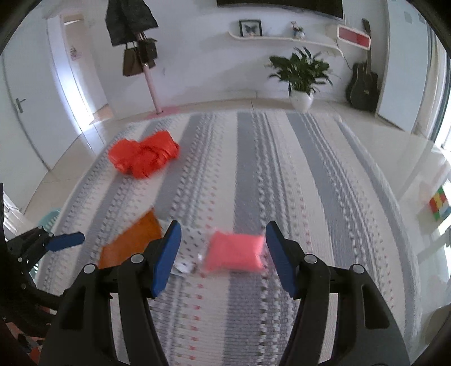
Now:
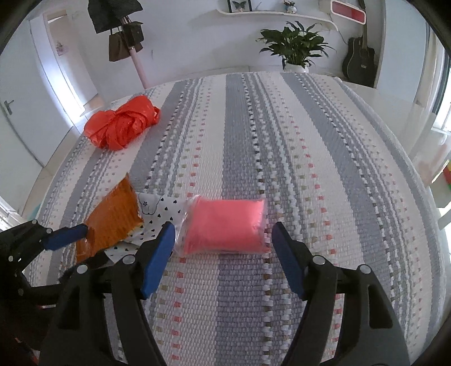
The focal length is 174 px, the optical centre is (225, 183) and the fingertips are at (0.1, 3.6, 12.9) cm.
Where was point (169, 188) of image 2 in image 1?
[191, 220]
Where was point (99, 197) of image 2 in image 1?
[126, 220]
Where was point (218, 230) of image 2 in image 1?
[231, 255]
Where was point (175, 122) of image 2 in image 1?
[193, 159]
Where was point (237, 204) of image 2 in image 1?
[245, 236]
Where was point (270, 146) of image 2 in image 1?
[271, 190]
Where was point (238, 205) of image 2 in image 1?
[246, 237]
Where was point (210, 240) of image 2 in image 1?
[225, 261]
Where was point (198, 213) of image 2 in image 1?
[215, 241]
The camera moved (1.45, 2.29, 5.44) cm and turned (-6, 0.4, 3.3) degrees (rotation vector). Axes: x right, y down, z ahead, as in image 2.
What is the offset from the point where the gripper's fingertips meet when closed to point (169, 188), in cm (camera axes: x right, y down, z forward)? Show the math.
Same point in image 1: (191, 220)
Lens distortion: small
Without the rotation = (191, 220) rotated by (6, -0.4, -3.3) degrees = (192, 203)
Shift in x = 192 − 169 = 23 px
Pixels from centre = 192 − 225 = -33 px
Depth = (focal length × move right − pixels from centre × move ahead) ÷ shift = (174 × 1.45 − (-33) × 5.44) ÷ 23 = (252.3 − (-179.52)) ÷ 23 = 431.82 ÷ 23 = 18.8 cm
Right of the camera ≈ -6.3 cm
Down from the camera ≈ 0.6 cm
From the fingertips = (right, down, depth) − fingertips = (-6.3, 0.6, 18.8) − (0.1, 3.6, 12.9) = (-6.4, -3.0, 5.9) cm
Would closing now pinch that exact spot? no
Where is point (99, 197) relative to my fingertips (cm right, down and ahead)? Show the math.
Same point in image 1: (126, 220)
Lens distortion: too large to triangulate
Depth by eye ≈ 18.8 cm
Right of the camera ≈ -16.8 cm
Down from the camera ≈ 1.9 cm
From the fingertips = (right, down, depth) − fingertips = (-16.8, 1.9, 18.8) − (0.1, 3.6, 12.9) = (-16.9, -1.7, 5.9) cm
Would closing now pinch that exact spot? no
